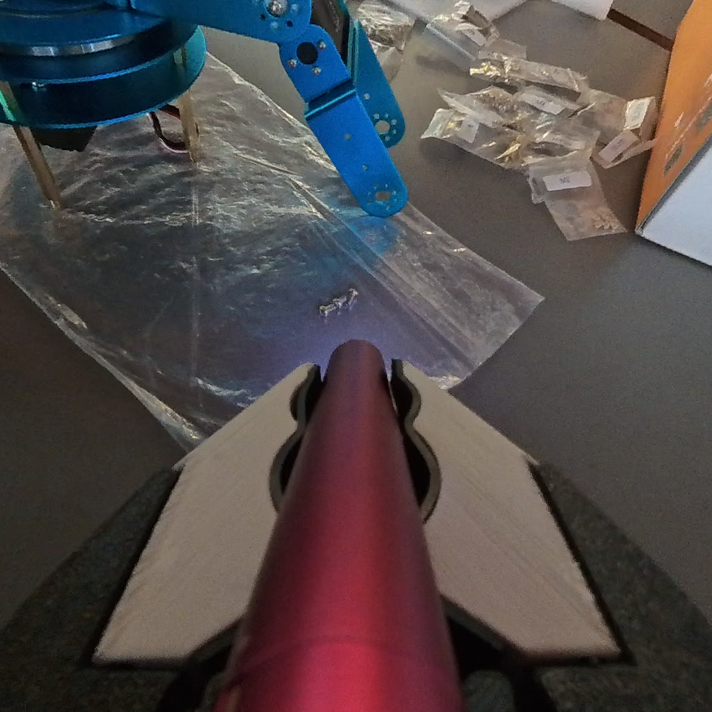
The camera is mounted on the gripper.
### Which is the more distant of point x=662, y=642 and point x=607, y=357?
Point x=607, y=357.

### closest to cam between point x=391, y=80 and point x=546, y=305?
Point x=546, y=305.

### Tell me the distance from the viewpoint to point x=197, y=302. Report lengths in cm.
22.4 centimetres.

### Estimate how far from the lens point x=252, y=339 is. Report lengths in cm.
21.6 centimetres.

### Need depth of point x=322, y=136 from the camera. Report lengths in cm.
23.7 centimetres.

### How far do you reckon point x=252, y=339 is from point x=607, y=357? Report lengths in cm.
16.6 centimetres.

